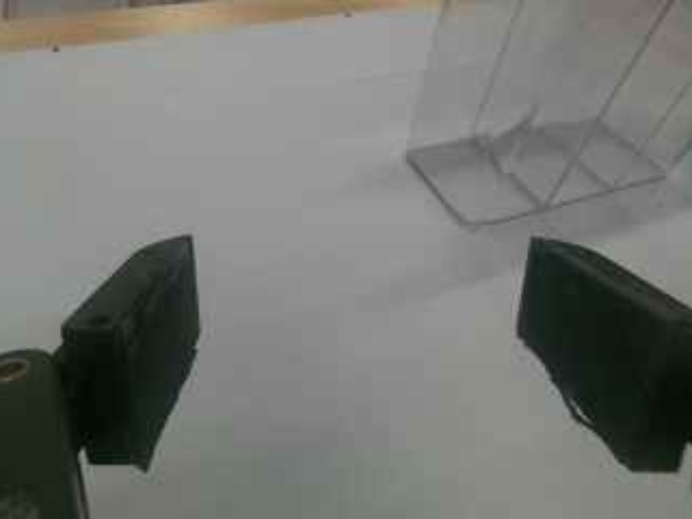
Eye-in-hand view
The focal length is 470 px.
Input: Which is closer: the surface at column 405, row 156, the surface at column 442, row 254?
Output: The surface at column 442, row 254.
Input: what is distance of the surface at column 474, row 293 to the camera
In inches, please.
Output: 7.3in.
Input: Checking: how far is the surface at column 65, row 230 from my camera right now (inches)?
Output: 7.2in.
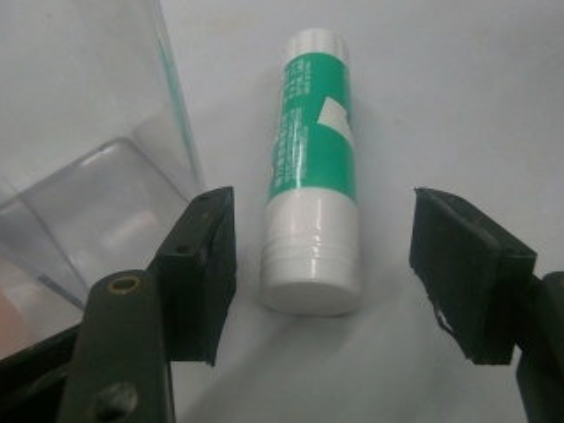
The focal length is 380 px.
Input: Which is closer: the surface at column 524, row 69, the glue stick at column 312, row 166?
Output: The glue stick at column 312, row 166.
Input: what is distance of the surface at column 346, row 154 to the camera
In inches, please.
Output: 4.3in.
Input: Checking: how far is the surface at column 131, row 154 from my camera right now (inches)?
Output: 5.4in.
